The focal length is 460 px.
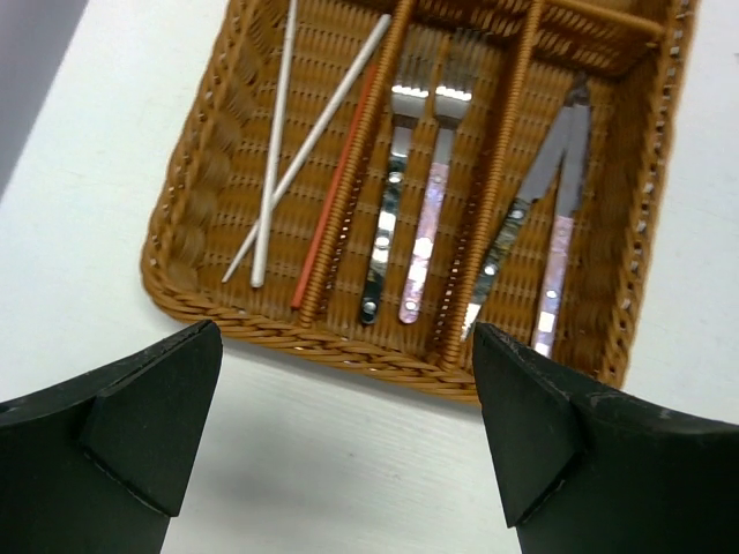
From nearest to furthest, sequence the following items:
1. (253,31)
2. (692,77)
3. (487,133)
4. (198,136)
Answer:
(198,136) < (253,31) < (487,133) < (692,77)

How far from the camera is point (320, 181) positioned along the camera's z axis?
32.7 centimetres

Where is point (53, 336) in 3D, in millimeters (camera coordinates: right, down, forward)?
(-212, 38, 309)

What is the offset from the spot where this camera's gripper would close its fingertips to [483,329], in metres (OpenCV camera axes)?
(0.042, -0.002, -0.012)

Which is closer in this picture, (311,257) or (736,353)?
(311,257)

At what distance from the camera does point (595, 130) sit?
0.342 meters

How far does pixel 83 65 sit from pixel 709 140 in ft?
1.597

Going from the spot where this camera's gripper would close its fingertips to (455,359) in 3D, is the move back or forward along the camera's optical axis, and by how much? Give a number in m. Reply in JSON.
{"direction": "forward", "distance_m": 0.109}

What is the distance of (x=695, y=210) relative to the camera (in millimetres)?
349

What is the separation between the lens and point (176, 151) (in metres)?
0.267

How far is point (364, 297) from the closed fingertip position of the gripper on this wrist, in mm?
161

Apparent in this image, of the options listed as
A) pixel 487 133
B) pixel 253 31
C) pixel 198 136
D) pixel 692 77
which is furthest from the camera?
pixel 692 77

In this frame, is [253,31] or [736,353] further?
[736,353]

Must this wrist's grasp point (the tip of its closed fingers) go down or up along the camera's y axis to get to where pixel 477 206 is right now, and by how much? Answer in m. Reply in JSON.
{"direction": "up", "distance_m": 0.065}

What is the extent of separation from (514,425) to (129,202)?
1.016 feet

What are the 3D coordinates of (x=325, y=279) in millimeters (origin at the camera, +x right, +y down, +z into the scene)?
(-21, -1, 272)

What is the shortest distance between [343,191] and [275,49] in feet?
0.478

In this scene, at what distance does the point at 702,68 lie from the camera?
1.196 feet

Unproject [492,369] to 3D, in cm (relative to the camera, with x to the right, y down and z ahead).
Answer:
(3.7, 2.5, 12.6)

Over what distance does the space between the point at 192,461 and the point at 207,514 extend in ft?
0.696

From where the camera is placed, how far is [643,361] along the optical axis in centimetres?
33.1

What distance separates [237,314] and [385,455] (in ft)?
0.474

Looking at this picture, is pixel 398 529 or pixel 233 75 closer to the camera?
pixel 233 75

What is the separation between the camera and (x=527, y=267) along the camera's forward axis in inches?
12.84

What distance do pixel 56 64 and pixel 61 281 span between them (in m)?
0.163

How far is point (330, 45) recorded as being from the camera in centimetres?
34.1

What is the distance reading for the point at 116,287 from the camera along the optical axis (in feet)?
1.035
